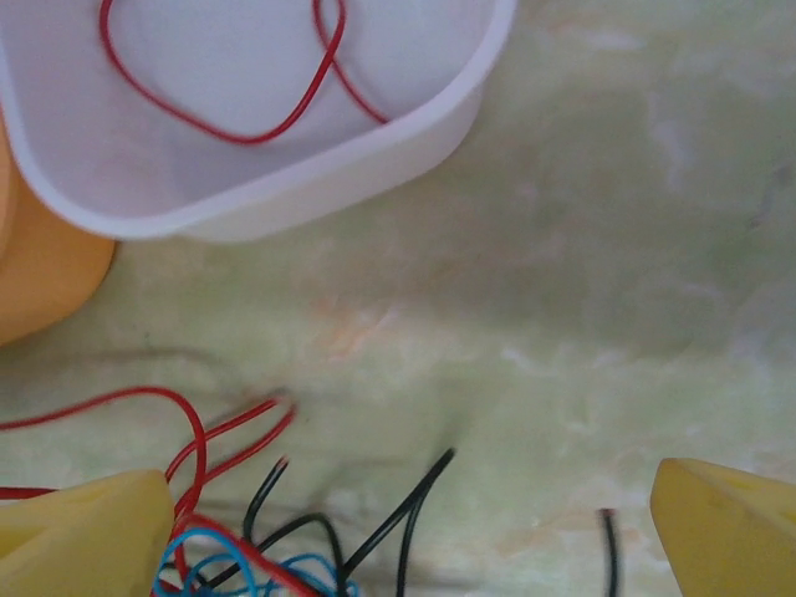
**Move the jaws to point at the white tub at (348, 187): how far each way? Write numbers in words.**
Left: two centimetres and up: four centimetres.

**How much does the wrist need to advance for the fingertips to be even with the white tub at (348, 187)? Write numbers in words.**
Nine centimetres.

